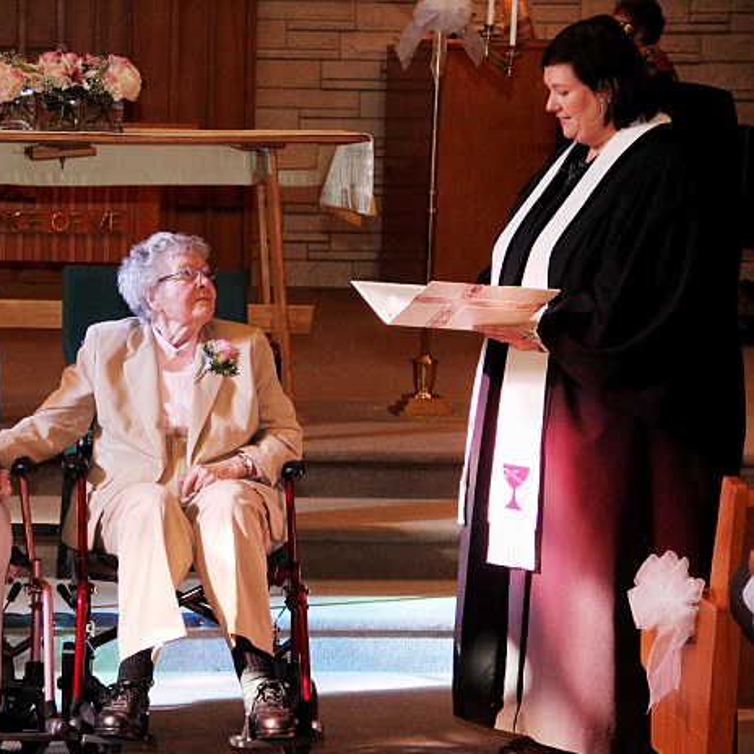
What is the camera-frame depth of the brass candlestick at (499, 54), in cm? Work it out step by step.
Edge pixels: (499, 25), (506, 77)
Real span across the line of sight ≈ 17.9 cm
Span in pixels = √((506 - 499)² + (77 - 25)²) = 52 px
Focal length ≈ 3020 px
Depth = focal length · real span / span in pixels = 3020 · 17.9 / 52 = 1039.6 cm
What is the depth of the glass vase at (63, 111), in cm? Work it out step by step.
Edge pixels: (36, 112), (84, 112)
Real span across the line of sight ≈ 15.9 cm
Span in pixels = 84 - 36 = 48 px
Depth = focal length · real span / span in pixels = 3020 · 15.9 / 48 = 1000.4 cm
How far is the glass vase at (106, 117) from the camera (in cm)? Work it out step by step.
Edge pixels: (84, 116), (124, 116)
Real span across the line of sight ≈ 13.5 cm
Span in pixels = 124 - 84 = 40 px
Depth = focal length · real span / span in pixels = 3020 · 13.5 / 40 = 1019.2 cm
